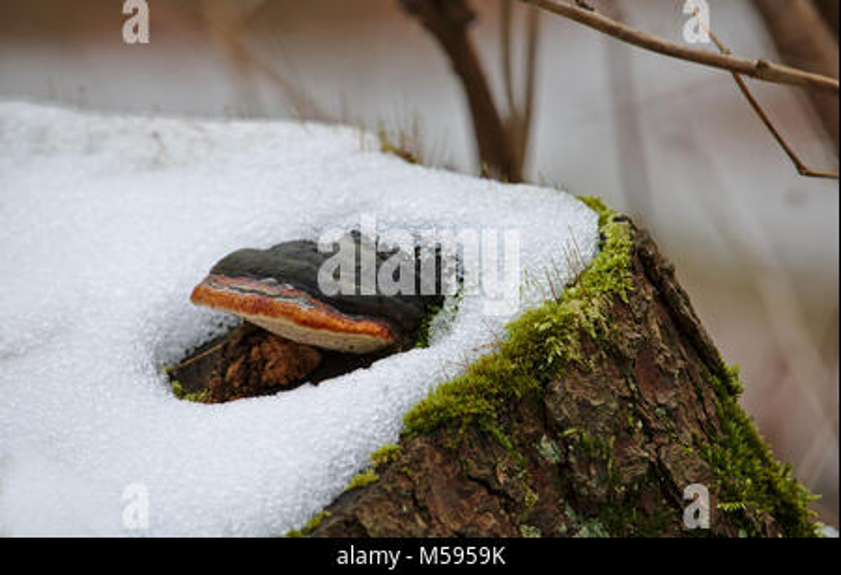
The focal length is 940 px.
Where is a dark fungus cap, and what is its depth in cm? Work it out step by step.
Location: (313, 310)
Endpoints: (199, 284), (440, 301)
Size in pixels = √((440 − 199)² + (301 − 284)²) = 242 px
Real size ≈ 11.5 cm
Depth = focal length × real size / size in pixels = 940 × 11.5 / 242 = 44.7 cm
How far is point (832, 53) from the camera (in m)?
0.603
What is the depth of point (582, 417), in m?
0.434
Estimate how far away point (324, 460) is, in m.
0.411
